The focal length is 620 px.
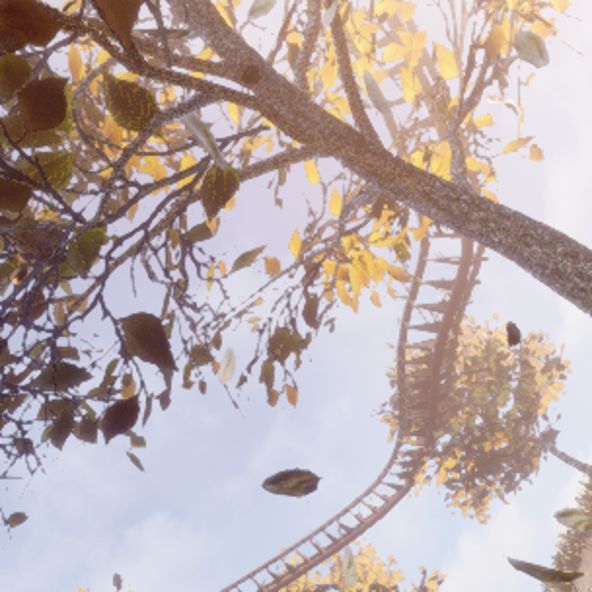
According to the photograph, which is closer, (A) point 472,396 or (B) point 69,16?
(B) point 69,16

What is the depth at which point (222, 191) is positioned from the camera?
4.87 meters

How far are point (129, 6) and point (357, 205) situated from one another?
309 cm

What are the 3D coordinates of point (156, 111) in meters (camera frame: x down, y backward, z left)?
(-1.15, -4.55, 0.86)

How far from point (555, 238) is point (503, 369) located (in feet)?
82.8

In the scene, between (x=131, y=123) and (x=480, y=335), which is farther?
(x=480, y=335)

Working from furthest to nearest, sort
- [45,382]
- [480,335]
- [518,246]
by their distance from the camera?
[480,335] → [45,382] → [518,246]

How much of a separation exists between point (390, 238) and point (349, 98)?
4.27m

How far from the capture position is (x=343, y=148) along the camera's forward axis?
5.11 m

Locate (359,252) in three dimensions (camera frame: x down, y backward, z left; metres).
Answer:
(-0.60, -9.82, -1.04)

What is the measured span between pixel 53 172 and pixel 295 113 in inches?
84.8

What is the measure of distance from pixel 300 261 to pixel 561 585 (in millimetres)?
25993

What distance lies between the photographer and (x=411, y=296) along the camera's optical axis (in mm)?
20376

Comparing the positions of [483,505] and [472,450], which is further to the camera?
[483,505]

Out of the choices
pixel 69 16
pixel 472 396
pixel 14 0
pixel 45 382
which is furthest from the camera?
pixel 472 396

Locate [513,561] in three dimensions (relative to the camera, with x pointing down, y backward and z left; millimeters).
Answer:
(1131, -2400, -925)

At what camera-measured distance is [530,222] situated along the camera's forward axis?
16.2 ft

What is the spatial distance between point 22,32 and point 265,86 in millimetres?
2721

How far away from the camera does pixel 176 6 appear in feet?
21.3

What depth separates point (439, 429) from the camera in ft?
86.9

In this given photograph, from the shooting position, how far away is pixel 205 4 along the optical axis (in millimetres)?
6015

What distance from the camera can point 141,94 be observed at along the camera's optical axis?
4453mm

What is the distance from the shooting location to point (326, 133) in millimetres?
5725
